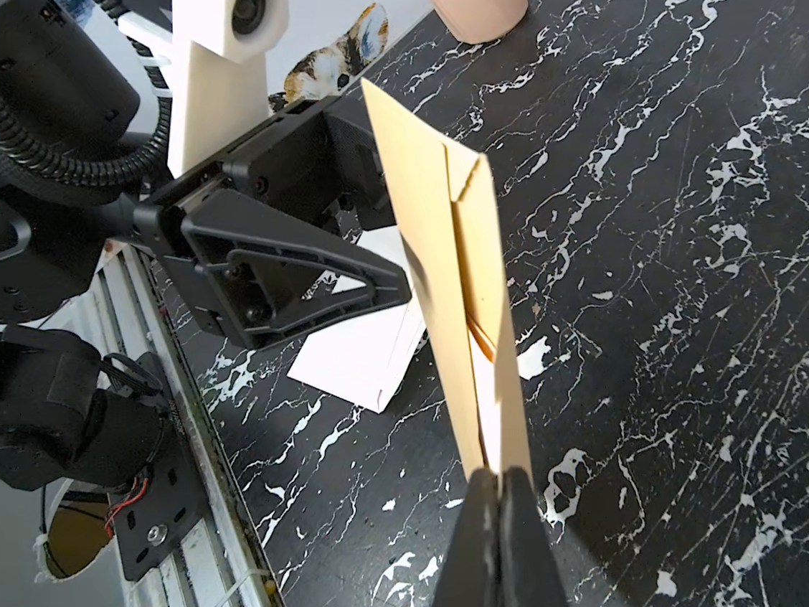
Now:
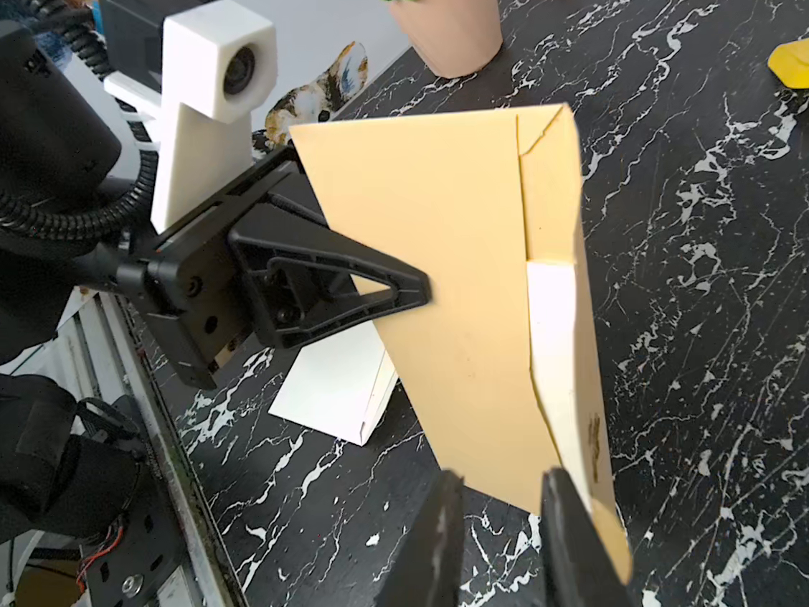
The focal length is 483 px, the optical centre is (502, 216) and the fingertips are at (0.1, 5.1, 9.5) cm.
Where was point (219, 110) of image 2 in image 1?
[229, 48]
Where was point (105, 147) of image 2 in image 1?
[125, 99]
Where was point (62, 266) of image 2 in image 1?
[90, 215]
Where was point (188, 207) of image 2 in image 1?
[202, 155]
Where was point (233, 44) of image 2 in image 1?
out of view
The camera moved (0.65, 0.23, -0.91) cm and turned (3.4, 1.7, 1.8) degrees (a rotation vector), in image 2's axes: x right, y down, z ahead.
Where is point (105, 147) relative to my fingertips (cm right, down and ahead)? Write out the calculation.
Same point in image 1: (125, 99)
Lens distortion: small
Corrected for the turn = (125, 99) rotated by (-3.4, -1.7, -1.8) degrees = (103, 139)
Shift in y = 139 - 147 = -8 px, too small to triangulate
Depth by eye ~ 20.5 cm
Right of the camera = (x - centre x) * depth / focal length = (105 - 502) * 20.5 / 483 = -16.8 cm
Down from the camera = (y - centre y) * depth / focal length = (147 - 216) * 20.5 / 483 = -2.9 cm
From the fingertips = (right, down, depth) - fingertips = (-16.8, -2.9, 20.5) - (0.1, 5.1, 9.5) = (-16.9, -8.0, 11.0) cm
Between the fingers? no
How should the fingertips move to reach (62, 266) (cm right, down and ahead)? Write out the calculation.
Same point in image 1: (90, 215)
Lens distortion: small
Corrected for the turn = (90, 215) rotated by (-3.4, -1.7, -1.8) degrees = (64, 258)
Shift in y = 258 - 266 = -8 px, too small to triangulate
Depth by eye ~ 22.1 cm
Right of the camera ~ -20.2 cm
Down from the camera ~ 2.1 cm
From the fingertips = (right, down, depth) - fingertips = (-20.2, 2.1, 22.1) - (0.1, 5.1, 9.5) = (-20.3, -3.0, 12.6) cm
Between the fingers? no
